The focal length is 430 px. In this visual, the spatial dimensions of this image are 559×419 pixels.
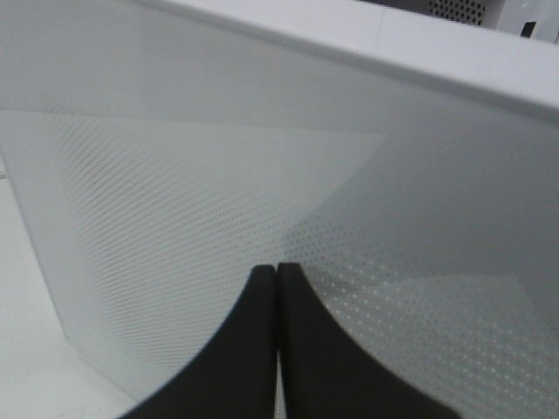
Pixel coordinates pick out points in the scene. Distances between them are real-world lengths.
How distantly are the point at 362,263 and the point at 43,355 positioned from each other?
0.923ft

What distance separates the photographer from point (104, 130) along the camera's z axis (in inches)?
5.85

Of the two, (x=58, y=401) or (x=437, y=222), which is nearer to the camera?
(x=437, y=222)

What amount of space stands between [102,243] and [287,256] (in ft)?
0.333

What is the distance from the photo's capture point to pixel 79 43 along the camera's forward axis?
134 millimetres

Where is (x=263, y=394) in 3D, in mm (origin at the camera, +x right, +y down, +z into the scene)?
(-2, 30, 65)

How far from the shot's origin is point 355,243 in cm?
11.1

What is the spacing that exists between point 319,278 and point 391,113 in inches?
2.14

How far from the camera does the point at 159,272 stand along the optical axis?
17.5cm

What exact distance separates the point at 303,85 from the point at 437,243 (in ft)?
0.154

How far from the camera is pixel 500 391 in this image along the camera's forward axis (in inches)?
4.22

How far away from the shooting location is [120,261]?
0.190 metres

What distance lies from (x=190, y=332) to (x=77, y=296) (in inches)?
3.57

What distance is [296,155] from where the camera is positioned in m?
0.109

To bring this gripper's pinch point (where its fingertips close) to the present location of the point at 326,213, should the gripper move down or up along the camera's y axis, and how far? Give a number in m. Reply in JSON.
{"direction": "up", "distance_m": 0.026}

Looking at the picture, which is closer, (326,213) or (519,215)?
(519,215)

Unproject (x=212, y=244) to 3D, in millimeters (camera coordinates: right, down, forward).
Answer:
(-22, 18, 145)

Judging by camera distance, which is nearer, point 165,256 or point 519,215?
point 519,215

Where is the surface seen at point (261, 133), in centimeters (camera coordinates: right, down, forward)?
(-0.4, -1.5, 11.2)

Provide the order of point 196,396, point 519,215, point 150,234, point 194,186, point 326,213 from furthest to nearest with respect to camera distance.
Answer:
point 150,234 → point 194,186 → point 326,213 → point 519,215 → point 196,396

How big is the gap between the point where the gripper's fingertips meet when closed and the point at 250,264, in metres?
0.022

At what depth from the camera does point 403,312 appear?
0.369ft

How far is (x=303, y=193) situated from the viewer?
11.3 cm

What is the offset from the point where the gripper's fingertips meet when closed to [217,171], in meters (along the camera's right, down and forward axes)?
(-0.018, -0.037, 0.007)

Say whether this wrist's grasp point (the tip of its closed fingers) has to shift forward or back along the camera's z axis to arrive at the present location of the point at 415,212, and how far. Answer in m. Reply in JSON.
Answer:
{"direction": "back", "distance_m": 0.023}

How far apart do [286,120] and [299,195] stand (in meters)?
0.021

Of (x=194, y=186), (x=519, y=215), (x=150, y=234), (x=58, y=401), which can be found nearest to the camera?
(x=519, y=215)
